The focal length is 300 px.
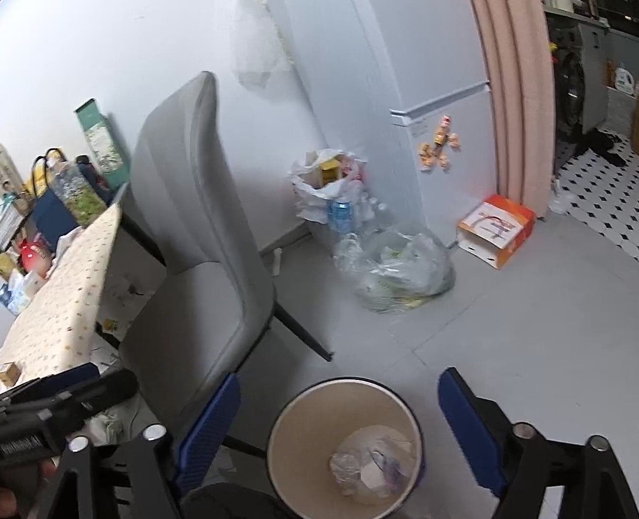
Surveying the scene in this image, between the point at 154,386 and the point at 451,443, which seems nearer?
the point at 154,386

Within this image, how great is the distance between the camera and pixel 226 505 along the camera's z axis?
256mm

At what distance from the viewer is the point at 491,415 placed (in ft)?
0.23

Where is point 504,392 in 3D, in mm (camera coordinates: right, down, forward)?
(514, 361, 649)

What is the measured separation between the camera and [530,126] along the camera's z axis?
747 mm

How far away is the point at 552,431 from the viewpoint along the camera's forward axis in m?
0.50

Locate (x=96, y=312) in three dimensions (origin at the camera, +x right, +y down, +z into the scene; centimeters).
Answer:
(-31.6, 6.4, 32.7)

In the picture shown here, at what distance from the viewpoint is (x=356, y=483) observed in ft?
1.60

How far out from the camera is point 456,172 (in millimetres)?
898

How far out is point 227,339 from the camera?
22.40 inches

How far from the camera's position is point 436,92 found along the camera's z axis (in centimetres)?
71.4

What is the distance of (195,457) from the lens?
0.216ft

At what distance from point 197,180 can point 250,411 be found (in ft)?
2.57

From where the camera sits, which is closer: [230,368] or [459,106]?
[230,368]

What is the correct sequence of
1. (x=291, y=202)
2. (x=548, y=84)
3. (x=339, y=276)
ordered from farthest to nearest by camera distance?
1. (x=291, y=202)
2. (x=339, y=276)
3. (x=548, y=84)

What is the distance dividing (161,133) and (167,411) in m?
0.65

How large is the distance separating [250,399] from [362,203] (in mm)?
790

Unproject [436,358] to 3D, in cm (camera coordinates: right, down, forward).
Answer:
(35.1, 29.5, 80.9)

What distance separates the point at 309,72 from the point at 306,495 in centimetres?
120.3

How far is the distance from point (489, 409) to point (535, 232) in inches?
48.58

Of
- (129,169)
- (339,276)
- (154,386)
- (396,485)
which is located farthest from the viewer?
(339,276)

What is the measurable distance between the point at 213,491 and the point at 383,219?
98.0 cm

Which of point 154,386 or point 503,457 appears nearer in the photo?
point 503,457
